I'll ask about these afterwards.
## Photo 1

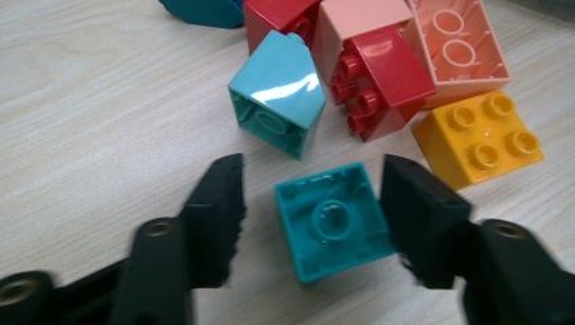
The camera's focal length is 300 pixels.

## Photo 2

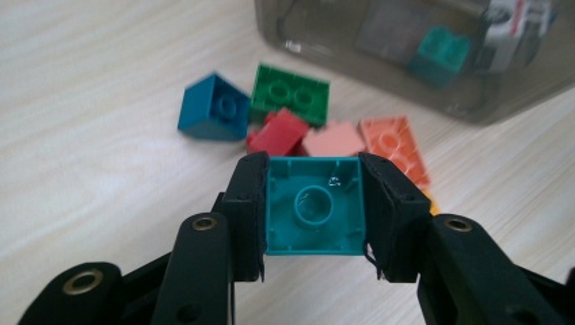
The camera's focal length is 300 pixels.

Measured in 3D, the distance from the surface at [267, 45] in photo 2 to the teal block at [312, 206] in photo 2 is 163 millimetres.
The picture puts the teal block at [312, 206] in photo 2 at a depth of 106 millimetres.
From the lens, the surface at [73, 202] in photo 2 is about 172 millimetres away.
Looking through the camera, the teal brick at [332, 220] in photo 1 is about 105 millimetres away.
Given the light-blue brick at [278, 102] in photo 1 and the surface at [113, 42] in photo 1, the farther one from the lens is the surface at [113, 42] in photo 1.
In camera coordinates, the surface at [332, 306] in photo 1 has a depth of 109 millimetres.
